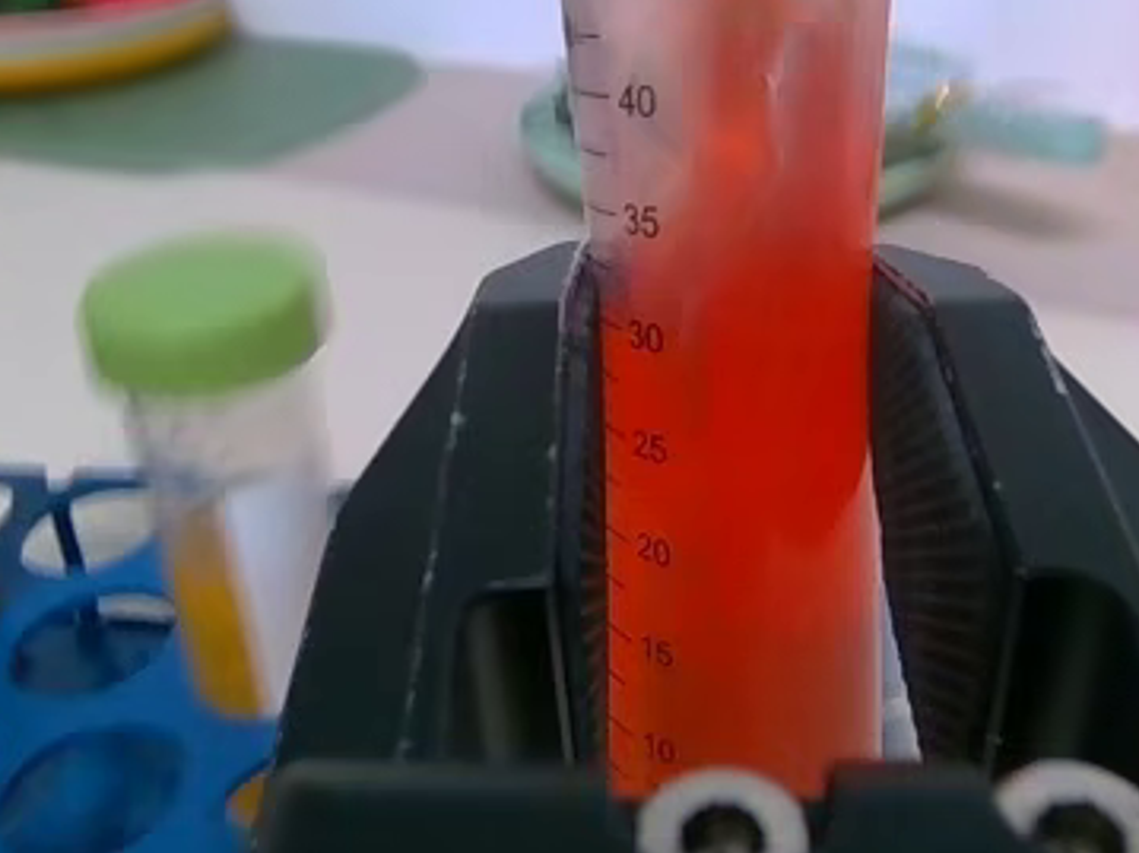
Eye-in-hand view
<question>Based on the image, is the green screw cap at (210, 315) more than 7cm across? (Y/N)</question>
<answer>N</answer>
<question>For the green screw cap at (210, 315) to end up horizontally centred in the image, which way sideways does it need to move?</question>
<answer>right</answer>
